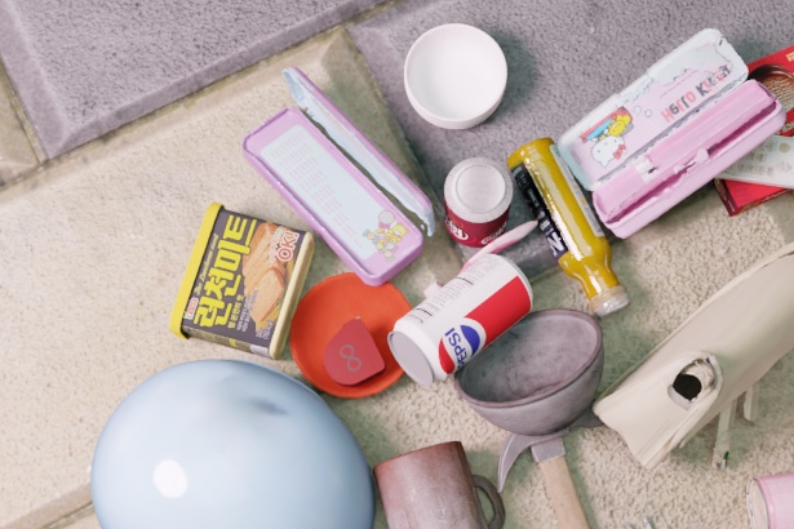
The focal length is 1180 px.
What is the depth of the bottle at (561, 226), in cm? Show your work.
Opposite edges: (525, 143), (614, 312)
Physical size: about 18.9 cm
Size in pixels = sqrt((614 - 525)^2 + (312 - 143)^2) = 191 px
Depth = focal length * physical size / size in pixels = 1180 * 18.9 / 191 = 116.8 cm
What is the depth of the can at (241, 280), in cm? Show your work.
Opposite edges: (263, 219), (223, 345)
Physical size: about 12.7 cm
Size in pixels = sqrt((263 - 223)^2 + (345 - 219)^2) = 132 px
Depth = focal length * physical size / size in pixels = 1180 * 12.7 / 132 = 113.5 cm
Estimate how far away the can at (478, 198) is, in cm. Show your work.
Opposite edges: (476, 157), (476, 249)
Physical size: about 9.0 cm
Size in pixels = 249 - 157 = 92 px
Depth = focal length * physical size / size in pixels = 1180 * 9.0 / 92 = 115.4 cm
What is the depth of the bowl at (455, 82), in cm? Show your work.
Opposite edges: (455, 23), (455, 130)
Physical size: about 10.9 cm
Size in pixels = 130 - 23 = 107 px
Depth = focal length * physical size / size in pixels = 1180 * 10.9 / 107 = 120.2 cm
